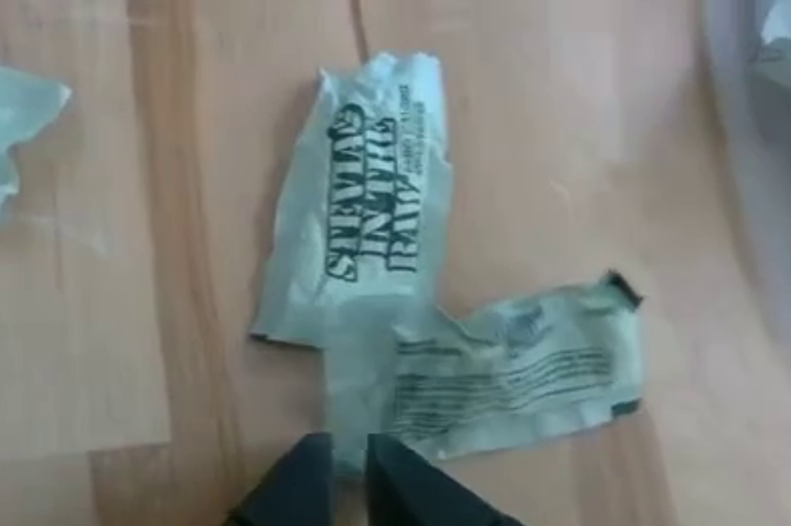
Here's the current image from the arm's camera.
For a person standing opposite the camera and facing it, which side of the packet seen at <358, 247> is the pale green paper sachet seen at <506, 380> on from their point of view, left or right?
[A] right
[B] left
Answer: [B]
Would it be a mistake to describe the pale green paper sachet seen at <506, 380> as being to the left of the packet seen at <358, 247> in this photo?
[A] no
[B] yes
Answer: [B]
